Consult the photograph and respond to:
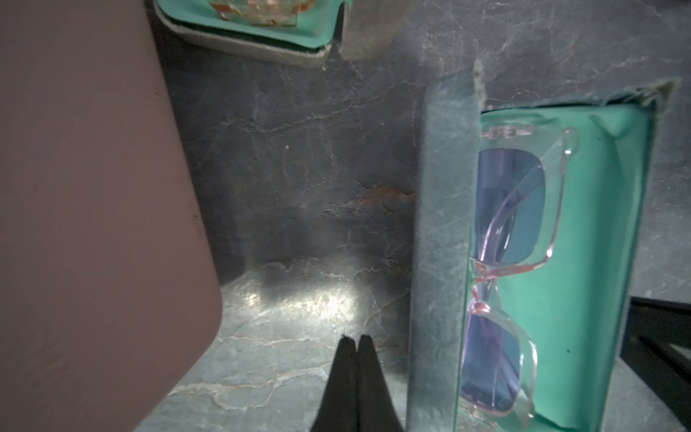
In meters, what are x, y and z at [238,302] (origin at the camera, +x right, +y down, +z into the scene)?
(-0.057, 0.044, 0.126)

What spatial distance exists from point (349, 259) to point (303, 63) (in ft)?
0.303

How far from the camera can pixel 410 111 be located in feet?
0.418

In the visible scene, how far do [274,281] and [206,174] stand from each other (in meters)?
0.060

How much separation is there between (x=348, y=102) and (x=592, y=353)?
143 mm

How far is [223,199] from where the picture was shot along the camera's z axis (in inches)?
4.62

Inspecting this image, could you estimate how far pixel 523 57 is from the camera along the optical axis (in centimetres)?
13.5

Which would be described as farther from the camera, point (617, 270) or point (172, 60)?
point (172, 60)

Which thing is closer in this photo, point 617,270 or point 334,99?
point 617,270

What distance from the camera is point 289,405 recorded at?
0.141m

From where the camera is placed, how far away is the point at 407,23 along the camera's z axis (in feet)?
0.396

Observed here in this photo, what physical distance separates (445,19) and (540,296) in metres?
0.129

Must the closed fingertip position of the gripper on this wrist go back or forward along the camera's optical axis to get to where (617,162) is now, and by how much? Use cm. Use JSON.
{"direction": "back", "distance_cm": 1.7}

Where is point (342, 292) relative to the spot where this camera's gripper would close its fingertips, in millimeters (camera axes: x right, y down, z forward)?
(-3, -9, 41)

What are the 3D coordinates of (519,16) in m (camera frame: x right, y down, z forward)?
(0.093, -0.100, 0.131)

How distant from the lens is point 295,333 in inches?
5.31

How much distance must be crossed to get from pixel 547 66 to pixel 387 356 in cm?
18.5

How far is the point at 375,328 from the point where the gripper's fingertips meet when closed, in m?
0.053

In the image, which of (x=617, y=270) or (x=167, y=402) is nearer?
(x=617, y=270)

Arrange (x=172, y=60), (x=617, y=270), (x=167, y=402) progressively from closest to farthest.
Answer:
(x=617, y=270)
(x=172, y=60)
(x=167, y=402)

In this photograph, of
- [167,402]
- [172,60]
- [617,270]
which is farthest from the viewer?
[167,402]

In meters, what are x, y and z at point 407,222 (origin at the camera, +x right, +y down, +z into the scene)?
(0.034, 0.005, 0.137)

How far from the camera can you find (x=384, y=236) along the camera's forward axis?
0.136m

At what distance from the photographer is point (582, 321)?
0.093 meters

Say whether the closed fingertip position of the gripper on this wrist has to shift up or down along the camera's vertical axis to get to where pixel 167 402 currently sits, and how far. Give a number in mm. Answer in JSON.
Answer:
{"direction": "down", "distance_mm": 44}

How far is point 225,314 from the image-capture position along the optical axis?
126mm

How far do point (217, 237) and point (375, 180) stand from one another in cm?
8.4
